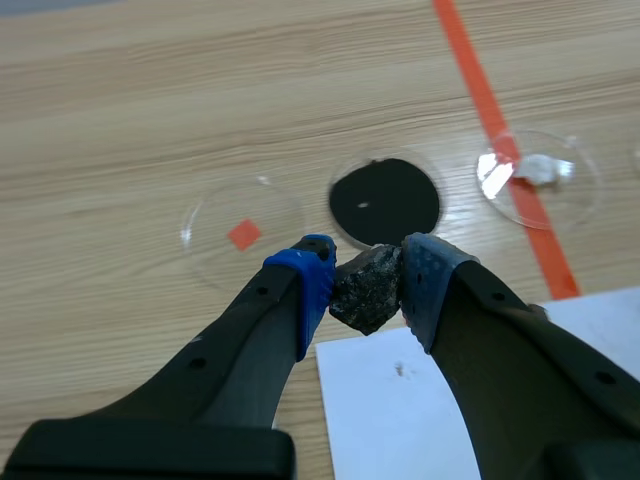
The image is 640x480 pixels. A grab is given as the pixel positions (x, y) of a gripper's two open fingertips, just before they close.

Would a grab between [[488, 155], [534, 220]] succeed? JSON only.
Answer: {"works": false, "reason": "slips"}

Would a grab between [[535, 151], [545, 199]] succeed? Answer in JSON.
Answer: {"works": true}

